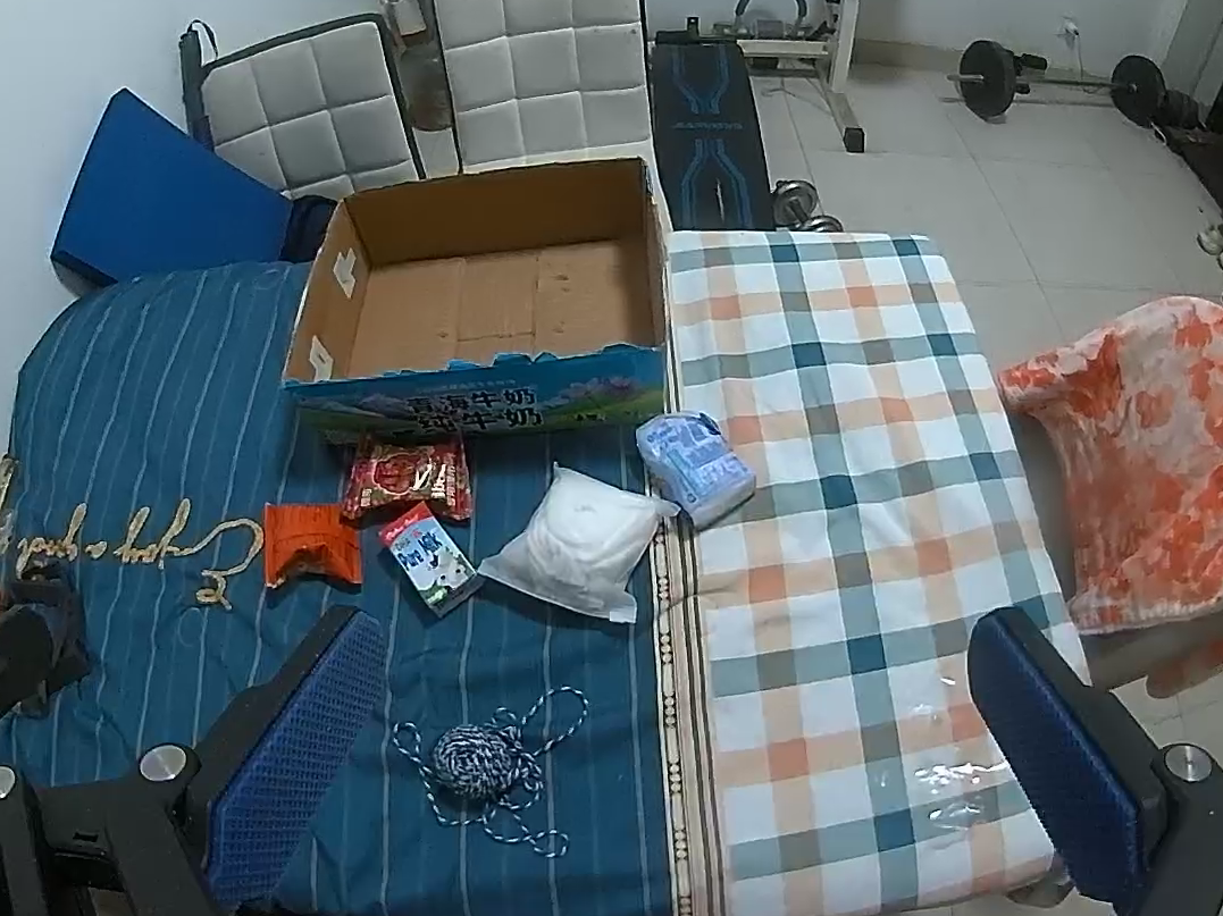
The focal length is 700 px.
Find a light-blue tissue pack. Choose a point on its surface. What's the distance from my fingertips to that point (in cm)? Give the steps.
Where the fingertips would meet: pixel (683, 600), depth ≈ 12.9 cm
Light-blue tissue pack: pixel (692, 469), depth ≈ 56.2 cm
Ahead = object depth - fingertip depth = 56.2 - 12.9 = 43.3 cm
Right of the fingertips ≈ 1.1 cm
Down from the fingertips ≈ 1.3 cm
Straight-line distance = √(ahead² + right² + down²) = √(43.3² + 1.1² + 1.3²) = 43.3 cm
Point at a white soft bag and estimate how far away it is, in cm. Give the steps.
Position in the image: (581, 543)
Edges: (553, 604), (600, 480)
Size in the image = √((600 - 553)² + (604 - 480)²) = 133 px
Actual size ≈ 10.2 cm
Distance from the camera = focal length × actual size / size in the image = 700 × 10.2 / 133 = 53.7 cm
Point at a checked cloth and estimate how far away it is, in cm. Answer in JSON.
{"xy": [851, 492], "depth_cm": 58.3}
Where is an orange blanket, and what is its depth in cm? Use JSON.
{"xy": [1191, 469], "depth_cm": 57.1}
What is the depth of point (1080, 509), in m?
0.74
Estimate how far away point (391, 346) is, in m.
0.67
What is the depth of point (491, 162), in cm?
130.9
